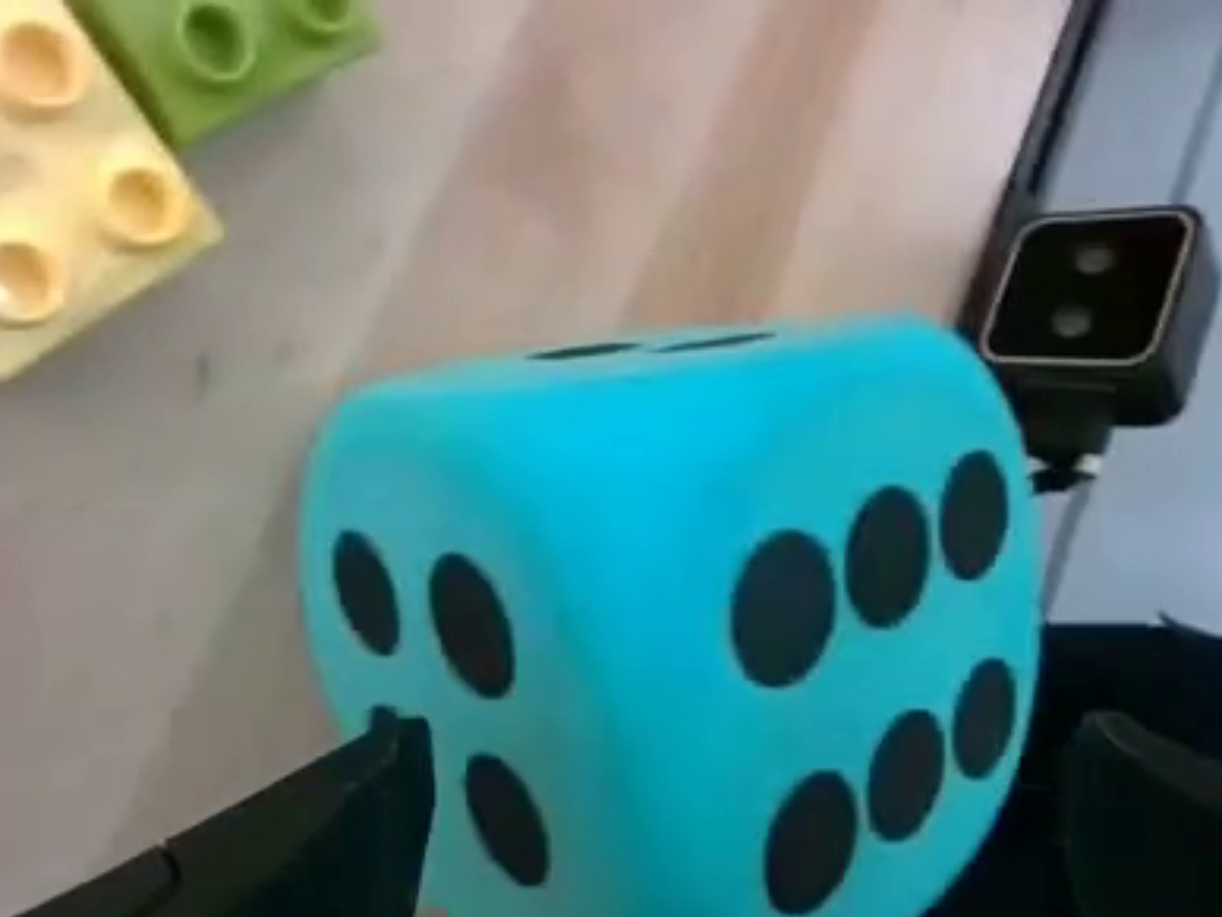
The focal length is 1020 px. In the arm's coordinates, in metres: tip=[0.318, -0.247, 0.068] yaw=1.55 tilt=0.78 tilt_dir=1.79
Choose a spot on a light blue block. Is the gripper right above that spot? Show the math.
Light blue block: pixel (596, 474)
Spot straight below the gripper: (745, 754)
Error right in the image ≈ -0.013 m
Error up in the image ≈ 0.030 m
Image right, in the arm's axes = (cos(yaw), sin(yaw)) = (cos(1.55), sin(1.55)) = (0.021, 1.000)
Image up, in the arm's axes = (-sin(yaw), cos(yaw)) = (-1.000, 0.021)
Move = error right * image right + error up * image up = -0.013 * (0.021, 1.000) + 0.030 * (-1.000, 0.021) = (-0.030, -0.012) m
Target = tip + move = (0.318, -0.247) + (-0.030, -0.012) = (0.288, -0.259) m
Distance to move = sqrt((-0.030)^2 + (-0.012)^2) = 0.032 m
Lined up (within 0.02 m)? 0.032 >= 0.02, so no
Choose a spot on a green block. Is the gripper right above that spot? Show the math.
Green block: pixel (206, 58)
Spot straight below the gripper: (745, 754)
Error right in the image ≈ -0.029 m
Error up in the image ≈ 0.077 m
Image right, in the arm's axes = (cos(yaw), sin(yaw)) = (cos(1.55), sin(1.55)) = (0.021, 1.000)
Image up, in the arm's axes = (-sin(yaw), cos(yaw)) = (-1.000, 0.021)
Move = error right * image right + error up * image up = -0.029 * (0.021, 1.000) + 0.077 * (-1.000, 0.021) = (-0.078, -0.027) m
Target = tip + move = (0.318, -0.247) + (-0.078, -0.027) = (0.240, -0.274) m
Distance to move = sqrt((-0.078)^2 + (-0.027)^2) = 0.083 m
Lined up (within 0.02 m)? 0.083 >= 0.02, so no
